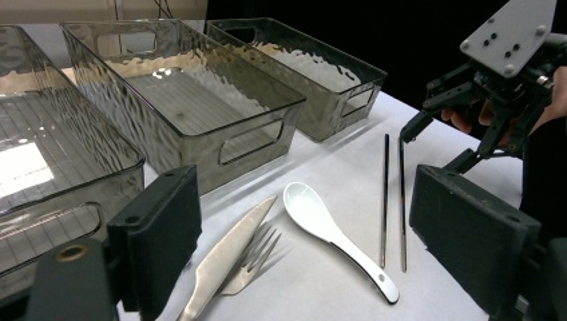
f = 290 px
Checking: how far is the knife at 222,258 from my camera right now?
21.6cm.
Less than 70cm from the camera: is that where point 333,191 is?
Yes.
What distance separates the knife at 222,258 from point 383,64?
80.8cm.
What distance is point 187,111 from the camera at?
38.3cm.
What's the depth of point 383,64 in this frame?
85.6cm.
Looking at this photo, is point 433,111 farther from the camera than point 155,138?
Yes.
